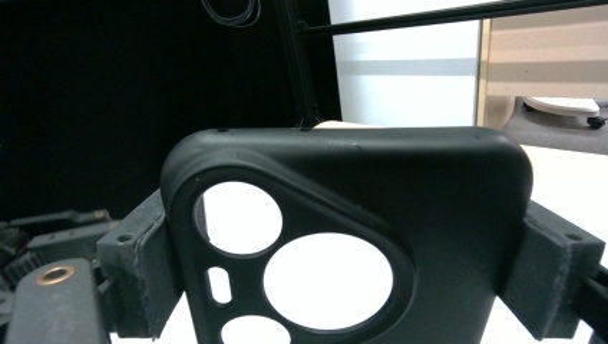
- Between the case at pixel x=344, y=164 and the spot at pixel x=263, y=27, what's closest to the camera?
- The case at pixel x=344, y=164
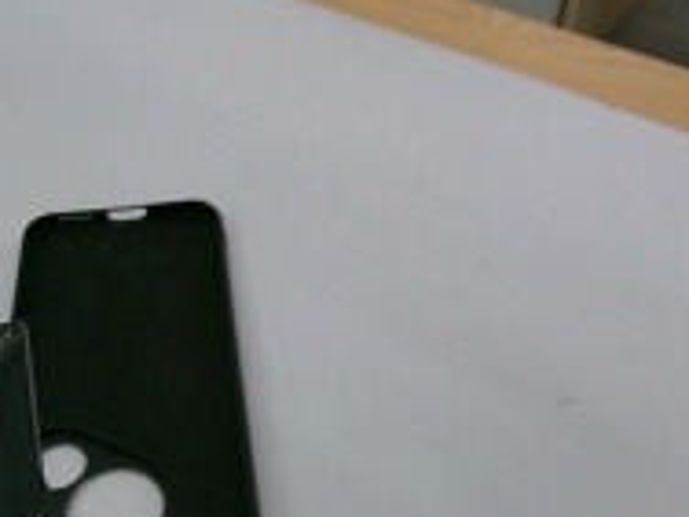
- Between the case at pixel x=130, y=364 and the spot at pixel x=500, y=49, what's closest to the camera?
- The case at pixel x=130, y=364
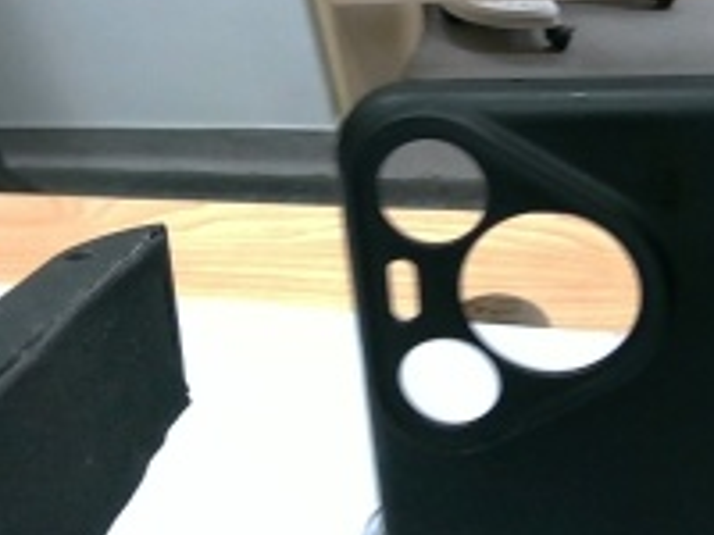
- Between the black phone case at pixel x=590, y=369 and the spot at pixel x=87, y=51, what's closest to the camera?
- The black phone case at pixel x=590, y=369
